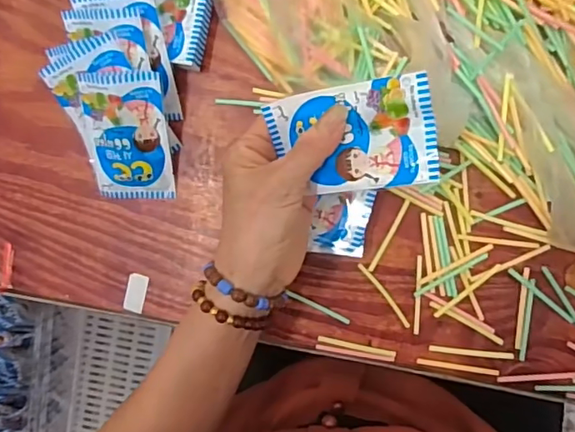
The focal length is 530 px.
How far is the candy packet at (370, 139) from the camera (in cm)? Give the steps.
Edge pixels: (274, 150), (436, 123)
Actual size ≈ 10.0 cm
Size in the image = sqrt((436 - 274)^2 + (150 - 123)^2) = 164 px
Depth = focal length * actual size / size in the image = 530 * 10.0 / 164 = 32.3 cm
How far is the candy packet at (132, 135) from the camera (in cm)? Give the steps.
Edge pixels: (117, 72), (135, 199)
Actual size ≈ 10.2 cm
Size in the image = sqrt((135 - 117)^2 + (199 - 72)^2) = 128 px
Depth = focal length * actual size / size in the image = 530 * 10.2 / 128 = 42.2 cm
